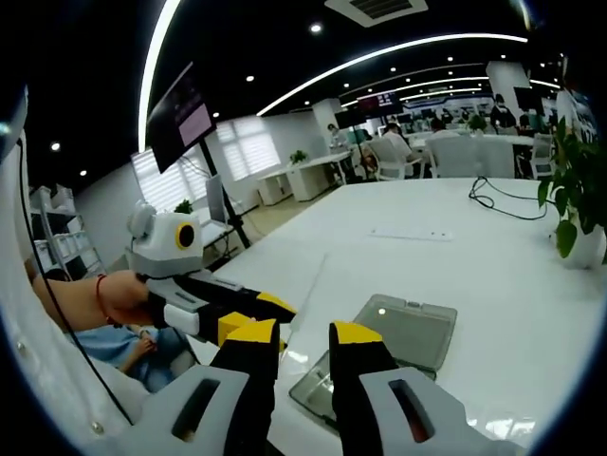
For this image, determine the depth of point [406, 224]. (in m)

The depth is 0.586 m.

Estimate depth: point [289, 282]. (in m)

Around 0.529 m.

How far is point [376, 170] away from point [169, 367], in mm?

Around 4091 mm, point to point.

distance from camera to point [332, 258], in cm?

Point [332, 258] sits about 56.2 cm away.

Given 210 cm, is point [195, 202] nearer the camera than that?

no

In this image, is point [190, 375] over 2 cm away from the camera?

yes

